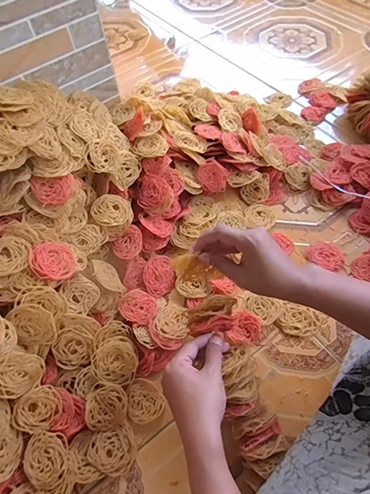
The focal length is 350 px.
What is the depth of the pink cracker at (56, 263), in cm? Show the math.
Edge pixels: (28, 261), (77, 261)
Physical size ≈ 7.0 cm
Size in pixels = 77 - 28 = 49 px
Depth = focal length × physical size / size in pixels = 350 × 7.0 / 49 = 50.0 cm
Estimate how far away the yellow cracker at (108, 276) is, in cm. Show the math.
Edge pixels: (96, 259), (117, 292)
Physical size ≈ 6.3 cm
Size in pixels = √((117 - 96)² + (292 - 259)²) = 39 px
Depth = focal length × physical size / size in pixels = 350 × 6.3 / 39 = 56.5 cm
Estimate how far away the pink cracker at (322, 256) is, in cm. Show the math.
Edge pixels: (307, 248), (344, 265)
Physical size ≈ 7.3 cm
Size in pixels = √((344 - 307)² + (265 - 248)²) = 41 px
Depth = focal length × physical size / size in pixels = 350 × 7.3 / 41 = 62.3 cm
